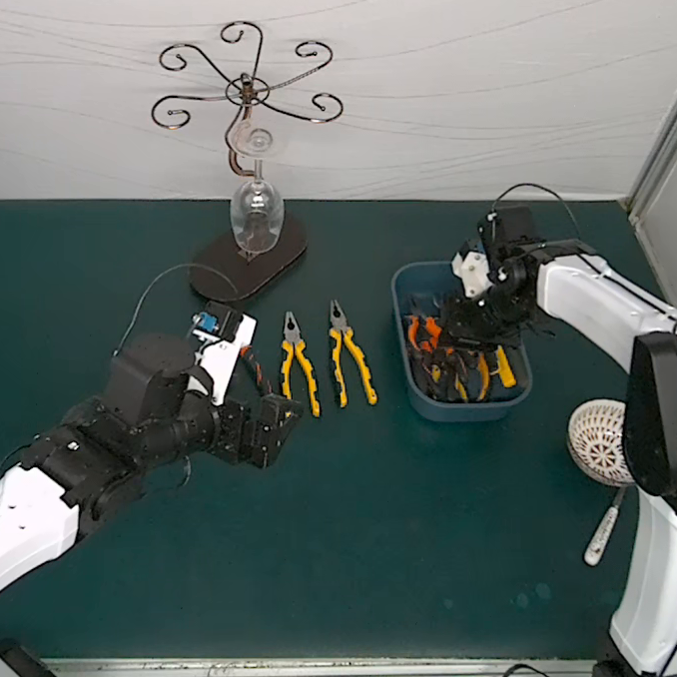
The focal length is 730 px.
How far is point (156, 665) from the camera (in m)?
0.82
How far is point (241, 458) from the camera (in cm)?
70.4
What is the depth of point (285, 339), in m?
1.05
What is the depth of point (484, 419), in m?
0.98
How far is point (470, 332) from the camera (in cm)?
90.9
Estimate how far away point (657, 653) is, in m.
0.64
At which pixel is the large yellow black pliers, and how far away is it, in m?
(340, 333), 1.062 m
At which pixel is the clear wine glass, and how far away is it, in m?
(257, 214), 0.994 m
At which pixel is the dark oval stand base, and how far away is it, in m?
(218, 271), 1.126 m
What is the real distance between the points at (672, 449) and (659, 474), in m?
0.02
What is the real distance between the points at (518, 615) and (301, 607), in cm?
24.9
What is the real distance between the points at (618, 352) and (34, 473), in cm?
49.2
